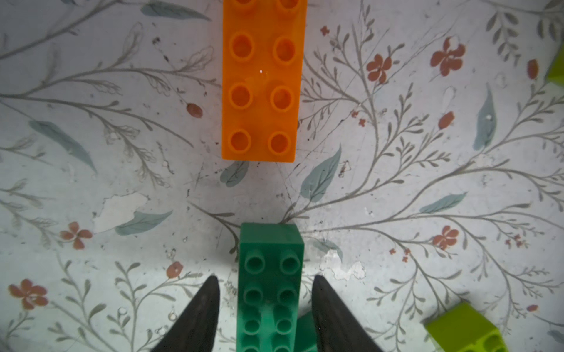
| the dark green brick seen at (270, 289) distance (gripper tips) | 0.2 centimetres |
